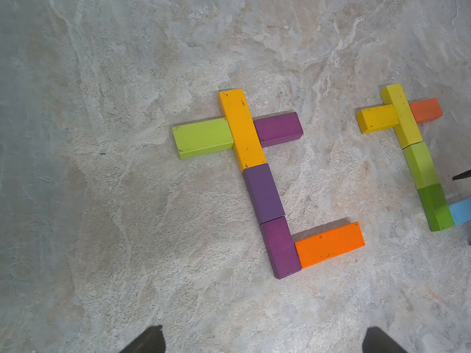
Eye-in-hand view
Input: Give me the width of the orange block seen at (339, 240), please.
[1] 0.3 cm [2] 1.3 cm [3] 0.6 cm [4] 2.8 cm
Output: [4] 2.8 cm
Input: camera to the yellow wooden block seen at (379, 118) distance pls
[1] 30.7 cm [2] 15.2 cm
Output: [1] 30.7 cm
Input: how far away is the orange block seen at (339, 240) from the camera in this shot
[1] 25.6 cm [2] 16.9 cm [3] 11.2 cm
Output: [1] 25.6 cm
